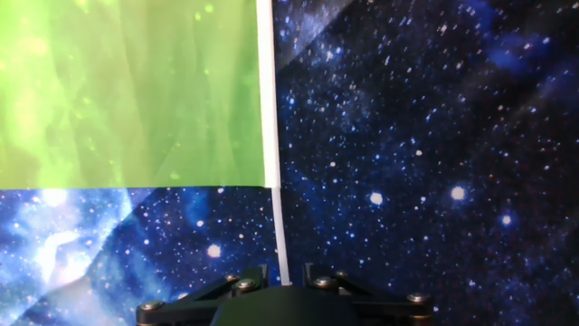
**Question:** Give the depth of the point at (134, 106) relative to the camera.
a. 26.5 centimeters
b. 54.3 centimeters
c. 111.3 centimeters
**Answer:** a

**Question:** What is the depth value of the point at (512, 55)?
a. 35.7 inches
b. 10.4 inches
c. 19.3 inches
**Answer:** b

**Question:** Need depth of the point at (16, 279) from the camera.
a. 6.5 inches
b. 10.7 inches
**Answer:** b

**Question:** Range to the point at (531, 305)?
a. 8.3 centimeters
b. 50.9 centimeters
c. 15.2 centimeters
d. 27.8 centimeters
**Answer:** d

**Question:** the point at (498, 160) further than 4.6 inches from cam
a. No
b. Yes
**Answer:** b

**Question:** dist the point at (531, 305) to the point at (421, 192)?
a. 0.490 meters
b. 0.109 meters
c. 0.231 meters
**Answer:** b

